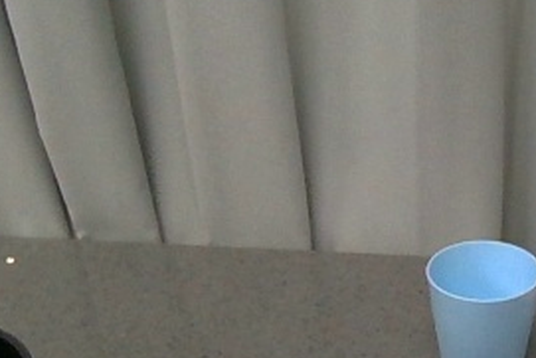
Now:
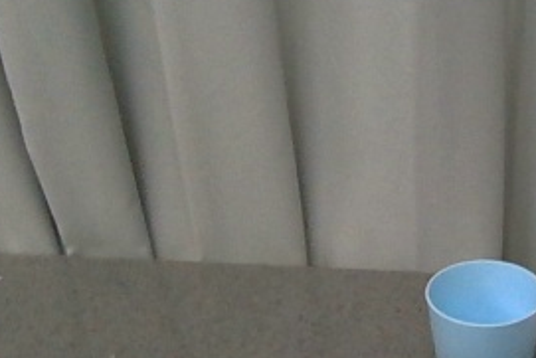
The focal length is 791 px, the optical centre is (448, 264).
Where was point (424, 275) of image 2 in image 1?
[425, 258]
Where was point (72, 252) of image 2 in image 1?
[82, 236]
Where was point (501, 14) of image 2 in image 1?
[501, 5]
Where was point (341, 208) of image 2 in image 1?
[344, 194]
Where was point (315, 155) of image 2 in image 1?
[320, 141]
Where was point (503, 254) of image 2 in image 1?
[502, 236]
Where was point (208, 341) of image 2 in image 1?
[216, 320]
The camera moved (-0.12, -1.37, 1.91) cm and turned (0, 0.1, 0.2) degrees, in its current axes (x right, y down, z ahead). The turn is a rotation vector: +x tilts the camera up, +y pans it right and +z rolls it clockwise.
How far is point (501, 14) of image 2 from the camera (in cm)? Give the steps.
In image 1: (501, 5)
Lens distortion: small
With the camera's turn undone = (501, 5) rotated by (0, -0.1, -0.2) degrees = (499, 5)
Shift in y = 5 − 14 = -9 px, too small to triangulate
Depth ≈ 58.9 cm
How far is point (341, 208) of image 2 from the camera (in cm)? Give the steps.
In image 1: (344, 194)
Lens distortion: small
With the camera's turn undone = (344, 194) rotated by (0, -0.1, -0.2) degrees = (342, 194)
Shift in y = 194 − 208 = -14 px
Pixels from centre = 194 − 264 = -70 px
Depth = (focal length × move down − pixels from centre × move ahead) / shift = (791 × (-1.37) − (-70) × 1.91) / (-14) = (-1083.67 − (-133.7)) / (-14) = -949.97 / (-14) = 67.9 cm
